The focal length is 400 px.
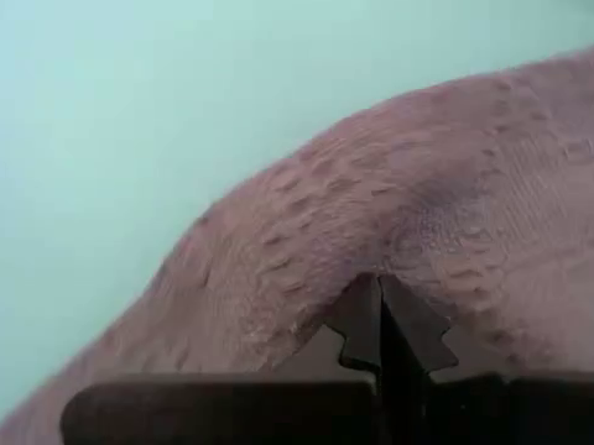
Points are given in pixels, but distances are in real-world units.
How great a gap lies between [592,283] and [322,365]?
10.5 centimetres

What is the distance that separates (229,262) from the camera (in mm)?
125

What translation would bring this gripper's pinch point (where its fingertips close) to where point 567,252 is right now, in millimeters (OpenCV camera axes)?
(65, -9, 10)

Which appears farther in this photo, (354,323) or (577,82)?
(577,82)

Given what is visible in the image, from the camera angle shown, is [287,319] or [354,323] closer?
[354,323]

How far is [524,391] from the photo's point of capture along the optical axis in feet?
0.11

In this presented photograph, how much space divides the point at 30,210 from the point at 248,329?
11.2cm

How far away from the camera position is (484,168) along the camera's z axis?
0.410 ft

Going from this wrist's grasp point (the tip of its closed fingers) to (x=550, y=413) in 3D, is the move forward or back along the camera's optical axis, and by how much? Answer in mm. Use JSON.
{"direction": "back", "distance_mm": 76}

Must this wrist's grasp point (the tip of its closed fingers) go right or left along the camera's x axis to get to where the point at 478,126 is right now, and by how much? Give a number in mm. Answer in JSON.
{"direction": "right", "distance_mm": 41}

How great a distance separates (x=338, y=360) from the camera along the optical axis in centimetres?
6.1

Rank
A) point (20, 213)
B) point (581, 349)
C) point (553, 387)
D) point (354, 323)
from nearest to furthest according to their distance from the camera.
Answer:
point (553, 387)
point (354, 323)
point (581, 349)
point (20, 213)

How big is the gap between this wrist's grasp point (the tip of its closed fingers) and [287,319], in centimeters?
2.6

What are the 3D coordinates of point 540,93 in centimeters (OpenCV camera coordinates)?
(8.4, -4.5, 12.9)

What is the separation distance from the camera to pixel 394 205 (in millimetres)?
121

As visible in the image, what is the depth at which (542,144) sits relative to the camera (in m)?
0.13

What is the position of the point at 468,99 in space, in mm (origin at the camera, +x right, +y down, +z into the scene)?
(58, -42, 131)

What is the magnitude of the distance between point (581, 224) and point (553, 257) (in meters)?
0.01

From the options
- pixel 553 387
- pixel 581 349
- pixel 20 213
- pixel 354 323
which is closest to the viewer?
pixel 553 387

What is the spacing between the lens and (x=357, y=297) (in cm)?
8.7

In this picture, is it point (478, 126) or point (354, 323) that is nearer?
point (354, 323)

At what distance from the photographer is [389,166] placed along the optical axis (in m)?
0.12

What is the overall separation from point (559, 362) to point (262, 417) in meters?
0.11

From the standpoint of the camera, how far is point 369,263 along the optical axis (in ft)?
0.39

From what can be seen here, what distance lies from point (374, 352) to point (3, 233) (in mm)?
166

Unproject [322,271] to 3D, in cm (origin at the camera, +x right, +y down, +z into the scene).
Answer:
(0.8, 1.4, 11.8)

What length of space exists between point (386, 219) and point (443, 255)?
0.070 feet
